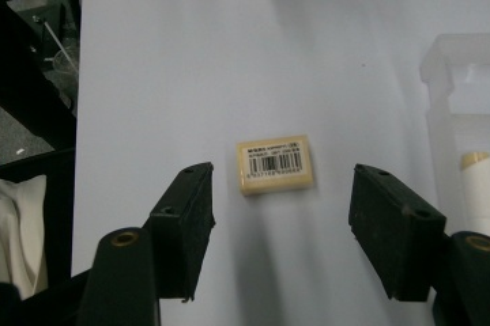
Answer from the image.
How wide should I open the fingers to get around the cream eraser?
[A] 5.1 cm
[B] 3.1 cm
Answer: [B]
From where this photo was taken, how far away is the cream eraser?
[A] 7.6 cm
[B] 4.4 cm
[C] 2.5 cm
[D] 13.1 cm
Answer: [D]
